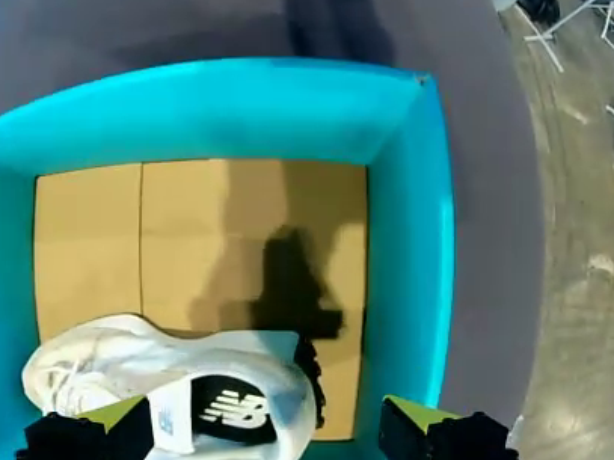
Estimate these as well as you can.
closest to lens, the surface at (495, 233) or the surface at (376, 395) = The surface at (376, 395).
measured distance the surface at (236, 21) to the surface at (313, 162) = 194 mm.
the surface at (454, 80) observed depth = 317 mm.
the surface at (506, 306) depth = 304 mm.
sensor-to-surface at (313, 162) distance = 292 mm.
